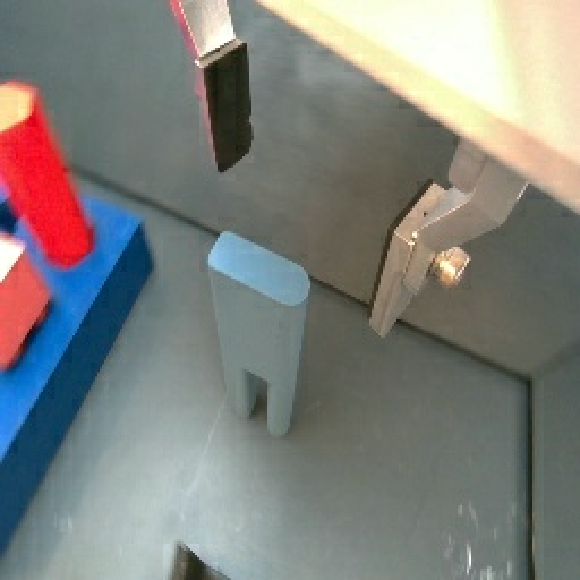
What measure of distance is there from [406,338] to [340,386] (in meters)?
0.077

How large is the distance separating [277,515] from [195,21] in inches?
9.70

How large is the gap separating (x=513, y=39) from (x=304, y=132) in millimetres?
283

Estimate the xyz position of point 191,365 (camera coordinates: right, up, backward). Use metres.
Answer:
(-0.082, -0.051, -0.316)

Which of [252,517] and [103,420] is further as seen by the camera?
[103,420]

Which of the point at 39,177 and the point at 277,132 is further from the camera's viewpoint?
the point at 277,132

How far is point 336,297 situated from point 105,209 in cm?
22.8

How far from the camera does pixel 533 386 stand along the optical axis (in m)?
0.312

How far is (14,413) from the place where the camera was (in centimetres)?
24.1

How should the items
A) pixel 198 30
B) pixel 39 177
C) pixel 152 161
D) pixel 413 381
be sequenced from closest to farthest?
pixel 198 30 < pixel 39 177 < pixel 413 381 < pixel 152 161

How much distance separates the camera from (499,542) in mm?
265

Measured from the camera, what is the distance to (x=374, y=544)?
260 mm

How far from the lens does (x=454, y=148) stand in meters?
0.304

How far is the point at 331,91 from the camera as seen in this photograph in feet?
1.066

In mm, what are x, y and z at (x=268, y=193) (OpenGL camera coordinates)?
(-15, 72, -354)

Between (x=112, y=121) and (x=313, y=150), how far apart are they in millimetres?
228

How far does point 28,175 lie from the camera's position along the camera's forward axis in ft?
0.784

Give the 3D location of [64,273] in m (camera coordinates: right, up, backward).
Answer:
(-0.182, 0.011, -0.292)

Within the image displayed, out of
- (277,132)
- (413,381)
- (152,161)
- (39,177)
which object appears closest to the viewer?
(39,177)

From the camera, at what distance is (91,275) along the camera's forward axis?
0.962 feet

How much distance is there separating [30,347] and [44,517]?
9.4 centimetres

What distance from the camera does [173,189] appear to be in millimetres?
381

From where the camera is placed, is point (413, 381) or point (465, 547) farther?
point (413, 381)
